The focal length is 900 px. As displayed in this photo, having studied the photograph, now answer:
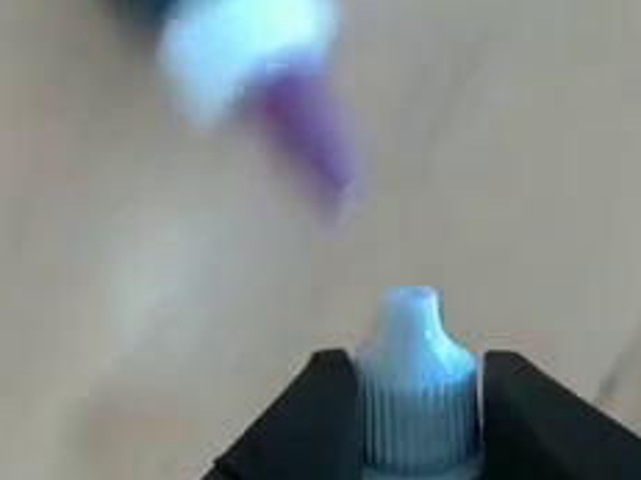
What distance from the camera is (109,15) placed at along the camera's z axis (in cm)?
17.3

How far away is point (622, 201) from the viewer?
174mm

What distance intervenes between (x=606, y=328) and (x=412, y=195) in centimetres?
4.5

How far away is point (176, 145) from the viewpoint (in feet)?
0.56

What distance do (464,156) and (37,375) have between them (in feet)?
0.29

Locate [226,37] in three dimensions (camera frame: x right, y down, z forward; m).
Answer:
(-0.015, -0.032, 0.145)

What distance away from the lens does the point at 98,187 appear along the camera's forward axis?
171 millimetres

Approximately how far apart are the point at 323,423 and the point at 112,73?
0.354ft

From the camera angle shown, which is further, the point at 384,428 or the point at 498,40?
the point at 498,40

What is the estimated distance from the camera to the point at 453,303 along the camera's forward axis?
0.17 metres

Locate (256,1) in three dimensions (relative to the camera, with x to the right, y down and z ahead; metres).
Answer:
(-0.010, -0.038, 0.144)

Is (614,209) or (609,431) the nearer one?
(609,431)

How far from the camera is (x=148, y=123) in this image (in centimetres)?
17.2

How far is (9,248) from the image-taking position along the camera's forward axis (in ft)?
0.56

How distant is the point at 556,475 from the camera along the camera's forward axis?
0.243 ft

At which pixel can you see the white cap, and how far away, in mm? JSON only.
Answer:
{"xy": [414, 370], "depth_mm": 97}

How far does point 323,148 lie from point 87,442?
0.230 feet
